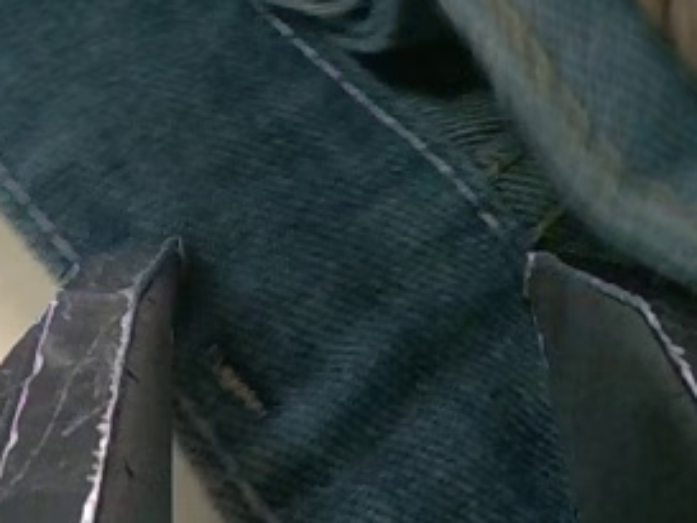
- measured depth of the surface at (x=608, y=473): 8.3 centimeters
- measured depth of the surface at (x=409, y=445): 9.7 centimeters
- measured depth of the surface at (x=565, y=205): 9.4 centimeters
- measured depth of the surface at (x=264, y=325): 10.0 centimeters
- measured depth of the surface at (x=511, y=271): 10.4 centimeters
